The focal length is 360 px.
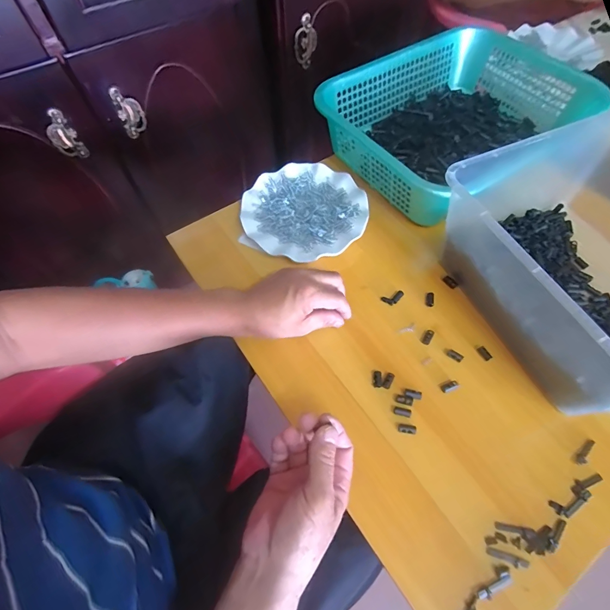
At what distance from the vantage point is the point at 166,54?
0.608 metres

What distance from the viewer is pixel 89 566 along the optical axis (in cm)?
30.0

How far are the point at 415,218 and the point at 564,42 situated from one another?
0.625m

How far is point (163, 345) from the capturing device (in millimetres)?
395

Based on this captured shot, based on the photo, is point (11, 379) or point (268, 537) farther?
point (11, 379)

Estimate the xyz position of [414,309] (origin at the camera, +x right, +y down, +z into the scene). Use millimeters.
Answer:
(142, 6, 469)

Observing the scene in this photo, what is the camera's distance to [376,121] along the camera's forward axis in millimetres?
649

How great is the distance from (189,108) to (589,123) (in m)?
0.662

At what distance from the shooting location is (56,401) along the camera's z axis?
18.11 inches

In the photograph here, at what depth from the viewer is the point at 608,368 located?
321 mm

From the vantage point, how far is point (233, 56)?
2.179 ft

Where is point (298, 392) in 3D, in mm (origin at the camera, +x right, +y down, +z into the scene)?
(-8, 102, 419)

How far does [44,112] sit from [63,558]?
2.018ft

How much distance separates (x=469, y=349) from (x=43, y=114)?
718 mm

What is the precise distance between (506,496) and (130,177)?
83.0 cm

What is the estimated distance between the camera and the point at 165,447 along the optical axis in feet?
1.474

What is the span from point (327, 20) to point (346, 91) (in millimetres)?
226

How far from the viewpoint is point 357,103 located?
0.607 metres

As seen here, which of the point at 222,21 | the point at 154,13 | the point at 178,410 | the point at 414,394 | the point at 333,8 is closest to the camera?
the point at 414,394

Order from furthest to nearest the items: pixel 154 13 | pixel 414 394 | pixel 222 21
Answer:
pixel 222 21 > pixel 154 13 > pixel 414 394

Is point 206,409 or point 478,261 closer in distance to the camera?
point 478,261

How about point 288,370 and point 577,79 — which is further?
point 577,79

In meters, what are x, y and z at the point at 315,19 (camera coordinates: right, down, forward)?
(0.019, -0.531, 0.668)
